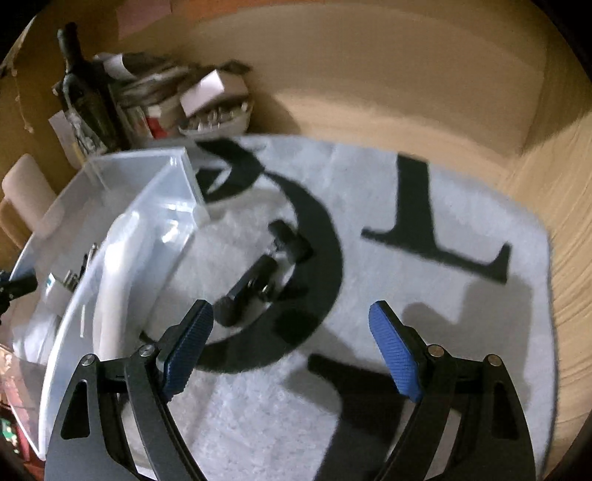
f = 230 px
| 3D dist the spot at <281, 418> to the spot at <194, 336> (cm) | 7.9 |
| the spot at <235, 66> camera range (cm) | 23.7 |
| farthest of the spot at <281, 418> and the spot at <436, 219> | spot at <436, 219> |
